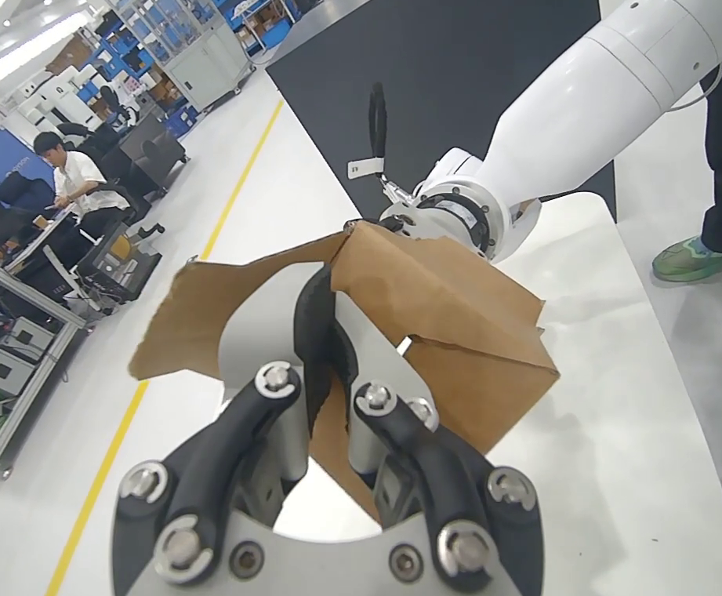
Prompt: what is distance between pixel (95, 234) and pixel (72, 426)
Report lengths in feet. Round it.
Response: 5 ft

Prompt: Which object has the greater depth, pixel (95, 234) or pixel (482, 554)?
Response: pixel (95, 234)

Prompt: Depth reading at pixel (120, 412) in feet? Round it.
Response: 6 ft

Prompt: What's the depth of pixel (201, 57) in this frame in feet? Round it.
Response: 17 ft

